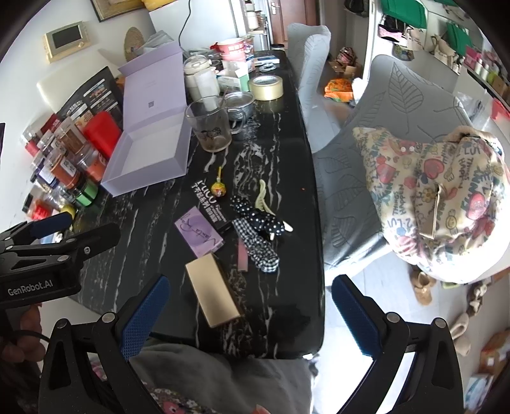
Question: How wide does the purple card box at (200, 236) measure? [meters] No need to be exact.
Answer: roughly 0.05 meters

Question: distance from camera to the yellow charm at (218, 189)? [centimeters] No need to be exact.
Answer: Somewhere near 35 centimeters.

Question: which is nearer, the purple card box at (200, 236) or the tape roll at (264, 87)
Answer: The purple card box.

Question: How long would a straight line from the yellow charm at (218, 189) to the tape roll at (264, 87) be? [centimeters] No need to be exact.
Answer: Straight line: 36 centimeters.

